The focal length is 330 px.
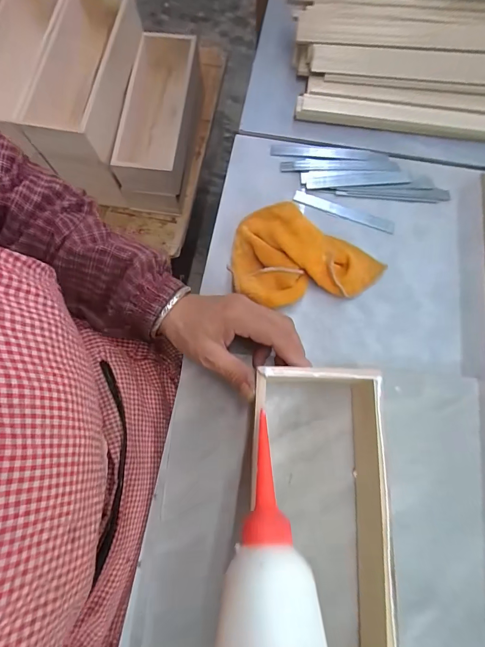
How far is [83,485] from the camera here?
16.7 cm

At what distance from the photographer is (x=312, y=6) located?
388 mm

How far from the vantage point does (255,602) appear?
16.6 centimetres

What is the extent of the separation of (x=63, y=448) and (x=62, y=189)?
0.22 metres

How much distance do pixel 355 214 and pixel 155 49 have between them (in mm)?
532

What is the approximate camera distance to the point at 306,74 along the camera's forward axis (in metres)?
0.41

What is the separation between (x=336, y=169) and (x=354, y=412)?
0.27 meters

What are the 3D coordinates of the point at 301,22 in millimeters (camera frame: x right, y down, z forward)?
(69, -356, 396)

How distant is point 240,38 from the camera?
4.582 ft

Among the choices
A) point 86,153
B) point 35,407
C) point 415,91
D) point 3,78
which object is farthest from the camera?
point 3,78

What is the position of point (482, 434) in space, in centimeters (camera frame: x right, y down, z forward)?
(22.1, 10.2, 30.8)

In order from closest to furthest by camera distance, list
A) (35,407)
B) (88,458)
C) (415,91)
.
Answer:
(35,407) < (88,458) < (415,91)

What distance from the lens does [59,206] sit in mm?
273

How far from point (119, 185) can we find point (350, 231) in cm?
42.5

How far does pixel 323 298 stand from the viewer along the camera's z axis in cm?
34.6

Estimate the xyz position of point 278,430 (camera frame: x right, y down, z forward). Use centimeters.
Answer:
(3.4, 10.1, 31.6)

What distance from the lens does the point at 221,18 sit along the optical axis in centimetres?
146.9

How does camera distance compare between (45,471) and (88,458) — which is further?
(88,458)

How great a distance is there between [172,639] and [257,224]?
37.9 centimetres

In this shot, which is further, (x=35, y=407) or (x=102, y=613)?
(x=102, y=613)

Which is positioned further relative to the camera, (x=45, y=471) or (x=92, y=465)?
(x=92, y=465)

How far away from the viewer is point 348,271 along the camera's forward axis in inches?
13.73

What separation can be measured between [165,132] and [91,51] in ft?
0.66
